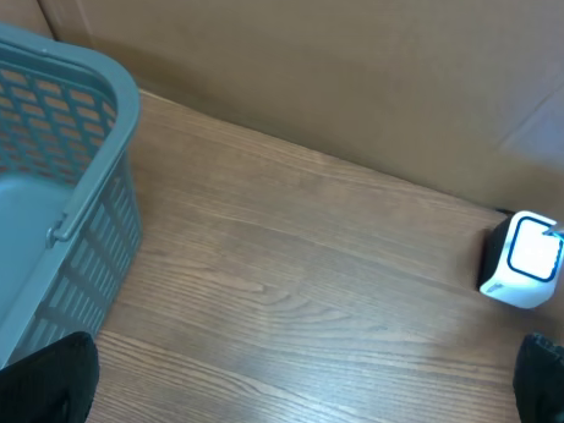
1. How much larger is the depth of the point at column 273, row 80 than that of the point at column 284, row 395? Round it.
9cm.
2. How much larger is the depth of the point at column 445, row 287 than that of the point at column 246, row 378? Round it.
8cm.
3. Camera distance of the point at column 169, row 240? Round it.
59cm.
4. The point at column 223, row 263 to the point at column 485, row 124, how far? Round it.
42cm.
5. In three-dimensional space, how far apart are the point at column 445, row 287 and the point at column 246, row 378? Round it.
33cm.
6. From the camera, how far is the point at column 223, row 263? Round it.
59cm.
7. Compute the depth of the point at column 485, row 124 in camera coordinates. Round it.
54cm.
